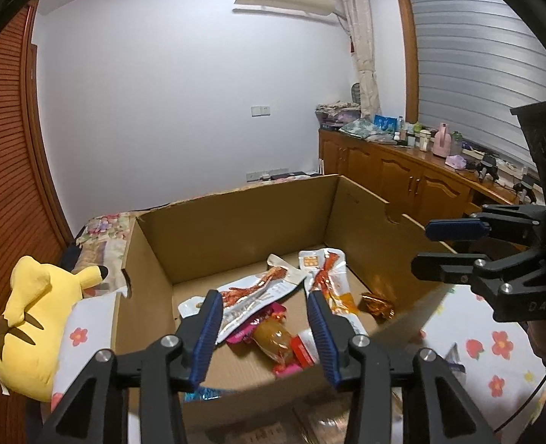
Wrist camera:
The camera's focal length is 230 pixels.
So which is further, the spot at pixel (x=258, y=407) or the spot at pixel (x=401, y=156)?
Comparing how far the spot at pixel (x=258, y=407) and the spot at pixel (x=401, y=156) are from the camera, the farther is the spot at pixel (x=401, y=156).
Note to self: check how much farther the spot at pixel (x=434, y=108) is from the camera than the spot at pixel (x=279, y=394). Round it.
From the viewpoint, the spot at pixel (x=434, y=108) is farther than the spot at pixel (x=279, y=394) by approximately 4 feet.
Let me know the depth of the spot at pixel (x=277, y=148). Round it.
The camera depth at the spot at pixel (x=277, y=148) is 7 feet.
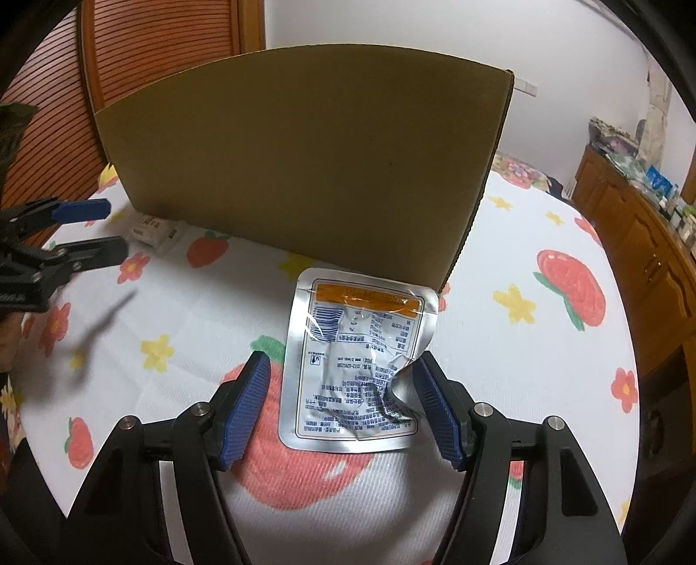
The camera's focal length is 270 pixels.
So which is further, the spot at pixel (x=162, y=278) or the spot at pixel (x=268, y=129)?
Comparing how far the spot at pixel (x=162, y=278) and the spot at pixel (x=268, y=129) are from the camera, the farther is the spot at pixel (x=162, y=278).
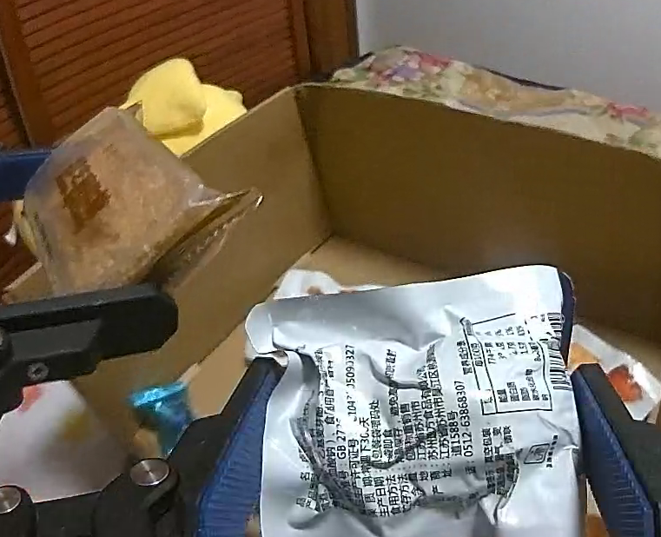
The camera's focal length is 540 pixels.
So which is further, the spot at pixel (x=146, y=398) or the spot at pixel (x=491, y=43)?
Comparing how far the spot at pixel (x=146, y=398) and the spot at pixel (x=491, y=43) are from the camera, the farther is the spot at pixel (x=491, y=43).
